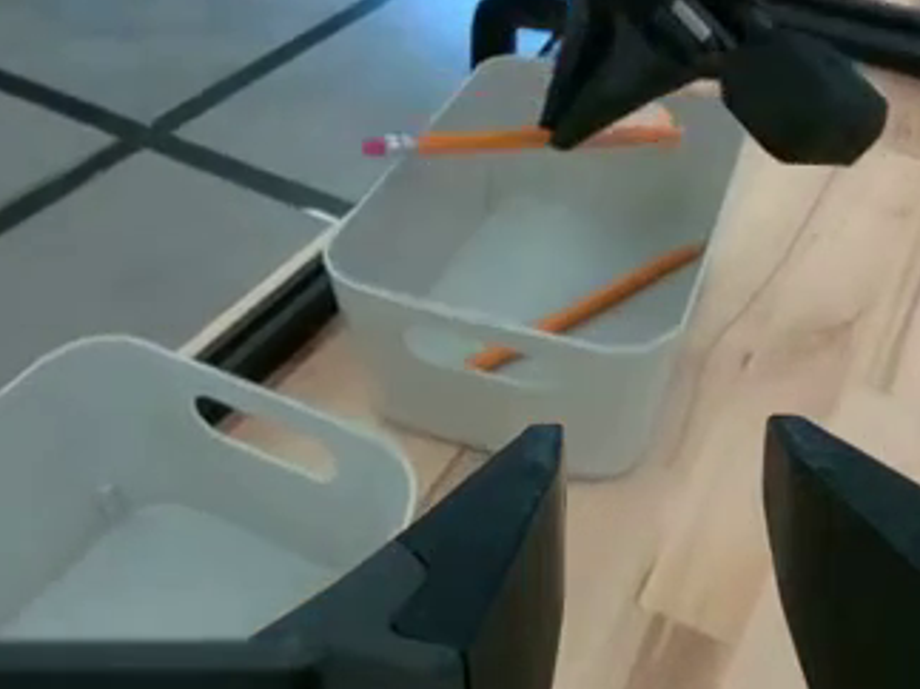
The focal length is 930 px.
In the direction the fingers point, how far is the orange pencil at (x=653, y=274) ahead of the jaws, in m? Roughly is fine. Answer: Still 0.34m.
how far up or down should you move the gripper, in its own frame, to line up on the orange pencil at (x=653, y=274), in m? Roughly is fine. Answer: You'd move 0.09m down.
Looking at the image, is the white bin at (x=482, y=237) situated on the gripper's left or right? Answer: left
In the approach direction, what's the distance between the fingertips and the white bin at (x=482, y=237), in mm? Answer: Looks like 371mm.
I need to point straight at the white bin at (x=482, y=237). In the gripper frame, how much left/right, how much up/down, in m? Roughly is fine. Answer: The gripper should go 0.06m left and 0.08m down.
